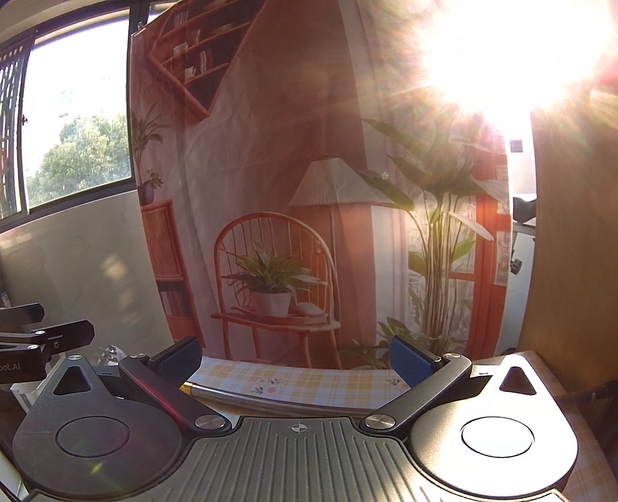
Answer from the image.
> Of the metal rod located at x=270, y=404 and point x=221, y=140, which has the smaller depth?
The metal rod located at x=270, y=404.
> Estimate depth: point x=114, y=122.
1171 mm.
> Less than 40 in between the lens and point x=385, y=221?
Yes.
